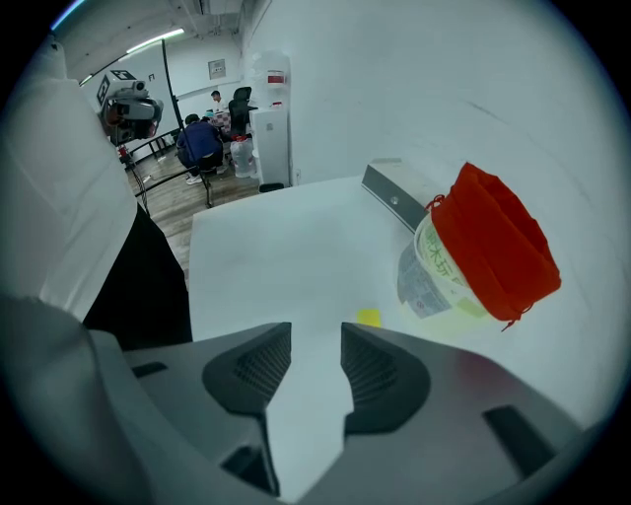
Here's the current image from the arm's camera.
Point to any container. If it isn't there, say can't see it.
<424, 279>

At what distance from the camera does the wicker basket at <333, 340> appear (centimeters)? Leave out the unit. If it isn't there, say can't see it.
can't see it

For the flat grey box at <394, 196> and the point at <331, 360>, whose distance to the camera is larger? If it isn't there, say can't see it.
flat grey box at <394, 196>

